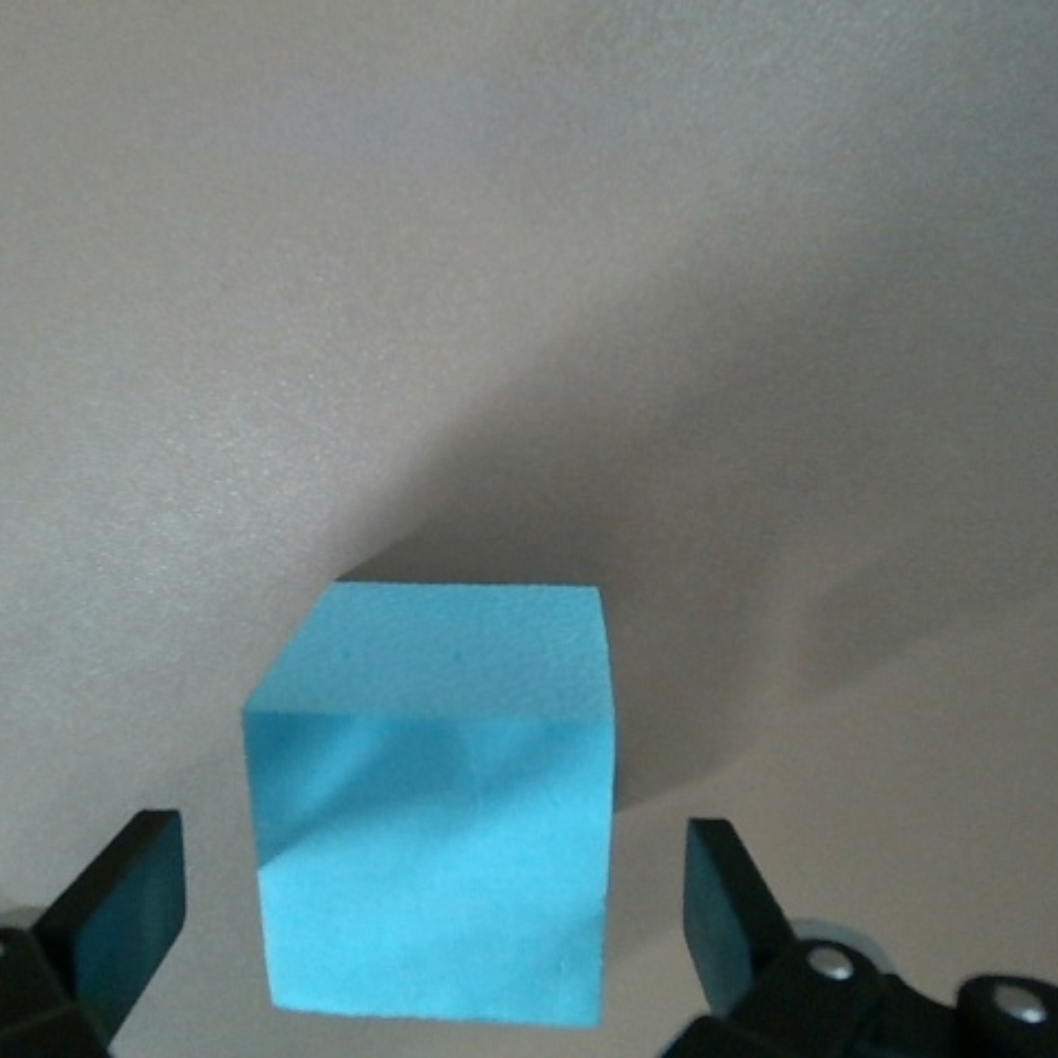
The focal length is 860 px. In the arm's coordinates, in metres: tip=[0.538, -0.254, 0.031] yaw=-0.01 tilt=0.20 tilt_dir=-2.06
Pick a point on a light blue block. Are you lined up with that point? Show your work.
Light blue block: pixel (439, 827)
Where the gripper would land: (436, 861)
Offset right in the image ≈ 0.005 m
Offset up in the image ≈ 0.022 m
Image right, in the arm's axes = (cos(yaw), sin(yaw)) = (cos(-0.01), sin(-0.01)) = (1.000, -0.010)
Image up, in the arm's axes = (-sin(yaw), cos(yaw)) = (0.010, 1.000)
Move = offset right * image right + offset up * image up = 0.005 * (1.000, -0.010) + 0.022 * (0.010, 1.000) = (0.005, 0.022) m
New position = tip + move = (0.538, -0.254) + (0.005, 0.022) = (0.543, -0.232) m
Distance to move = sqrt(0.005^2 + 0.022^2) = 0.023 m
Lined up (within 0.02 m)? 0.023 >= 0.02, so no
